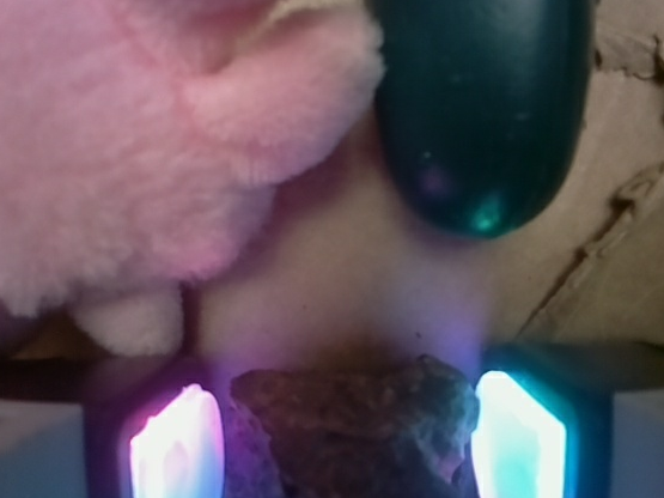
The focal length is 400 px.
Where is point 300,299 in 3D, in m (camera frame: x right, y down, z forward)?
(-0.005, 0.008, 0.062)

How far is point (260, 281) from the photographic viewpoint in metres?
0.062

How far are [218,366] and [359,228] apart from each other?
32mm

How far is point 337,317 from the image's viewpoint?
2.43 inches

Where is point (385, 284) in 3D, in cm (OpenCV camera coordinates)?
(0.8, 0.5, 6.0)

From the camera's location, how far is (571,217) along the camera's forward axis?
57 millimetres

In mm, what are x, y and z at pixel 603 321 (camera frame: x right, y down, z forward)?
(42, 11, 58)

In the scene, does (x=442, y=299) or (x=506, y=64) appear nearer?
(x=506, y=64)

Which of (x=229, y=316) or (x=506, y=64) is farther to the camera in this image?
(x=229, y=316)

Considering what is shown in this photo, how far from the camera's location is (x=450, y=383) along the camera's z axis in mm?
51

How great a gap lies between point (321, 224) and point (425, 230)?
0.016m

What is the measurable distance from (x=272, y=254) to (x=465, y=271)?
30 millimetres

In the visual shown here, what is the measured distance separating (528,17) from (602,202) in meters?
0.034

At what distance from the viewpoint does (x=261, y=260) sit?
6.1cm

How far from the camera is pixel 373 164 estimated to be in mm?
58

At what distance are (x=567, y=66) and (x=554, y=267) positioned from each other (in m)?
0.031

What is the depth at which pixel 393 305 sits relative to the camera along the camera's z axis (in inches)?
2.39

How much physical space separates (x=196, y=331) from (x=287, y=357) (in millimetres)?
15

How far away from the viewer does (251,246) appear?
0.199 ft

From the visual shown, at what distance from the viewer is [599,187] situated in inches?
2.22

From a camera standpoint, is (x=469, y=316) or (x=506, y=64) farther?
(x=469, y=316)
